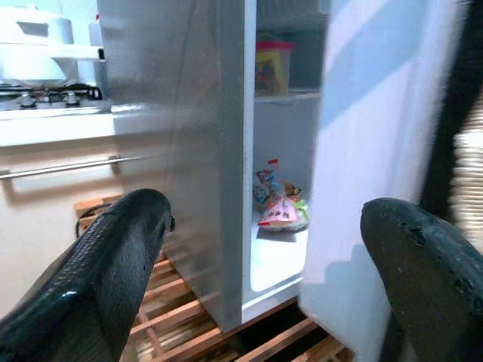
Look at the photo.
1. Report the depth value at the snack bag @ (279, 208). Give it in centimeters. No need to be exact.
About 46 cm.
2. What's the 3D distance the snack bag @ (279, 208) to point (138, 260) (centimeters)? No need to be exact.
About 39 cm.
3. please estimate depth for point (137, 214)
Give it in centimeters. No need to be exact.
About 8 cm.
